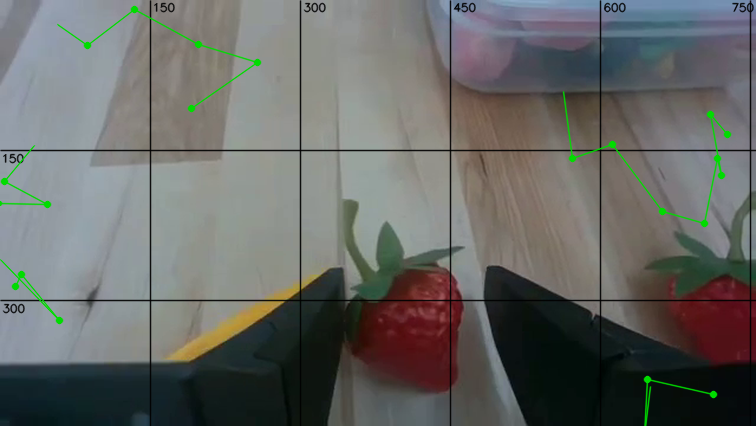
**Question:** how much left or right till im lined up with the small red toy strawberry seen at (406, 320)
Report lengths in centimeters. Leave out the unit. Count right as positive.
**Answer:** -0.4

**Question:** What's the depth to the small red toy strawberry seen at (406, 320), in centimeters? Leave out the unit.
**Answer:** 9.2

